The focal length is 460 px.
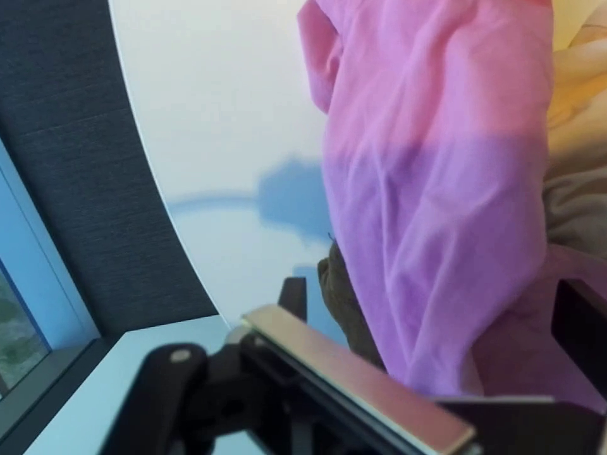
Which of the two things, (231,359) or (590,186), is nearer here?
(231,359)

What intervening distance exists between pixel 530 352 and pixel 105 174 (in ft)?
4.62

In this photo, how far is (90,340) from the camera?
1.63 metres

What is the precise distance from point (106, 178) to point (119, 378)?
57.5 centimetres

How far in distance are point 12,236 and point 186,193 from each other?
147.9cm

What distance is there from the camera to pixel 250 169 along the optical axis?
27.6 centimetres

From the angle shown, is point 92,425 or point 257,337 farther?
point 92,425

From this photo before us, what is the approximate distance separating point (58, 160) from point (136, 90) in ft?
4.26

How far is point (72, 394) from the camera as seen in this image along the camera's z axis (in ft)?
4.42

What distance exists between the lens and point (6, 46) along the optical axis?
1.30 metres

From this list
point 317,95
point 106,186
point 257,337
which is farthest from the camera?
point 106,186

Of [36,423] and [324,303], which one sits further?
[36,423]

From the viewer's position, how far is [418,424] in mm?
74

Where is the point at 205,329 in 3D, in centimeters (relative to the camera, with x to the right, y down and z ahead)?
(-30.3, 32.0, 148.7)

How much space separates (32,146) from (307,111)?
1.40m

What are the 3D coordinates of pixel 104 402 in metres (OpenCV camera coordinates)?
(-0.518, 0.459, 1.264)

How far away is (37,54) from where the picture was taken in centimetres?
129.8

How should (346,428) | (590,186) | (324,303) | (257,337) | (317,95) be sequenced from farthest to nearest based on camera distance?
(324,303)
(317,95)
(590,186)
(257,337)
(346,428)

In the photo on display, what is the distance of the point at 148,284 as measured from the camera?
1542 mm

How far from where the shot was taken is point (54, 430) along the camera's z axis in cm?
121.1

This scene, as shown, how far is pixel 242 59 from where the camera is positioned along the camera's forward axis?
25.4 cm

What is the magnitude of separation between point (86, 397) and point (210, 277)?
3.972 ft

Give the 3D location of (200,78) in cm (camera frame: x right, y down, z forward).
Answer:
(-5.6, -8.2, 26.2)
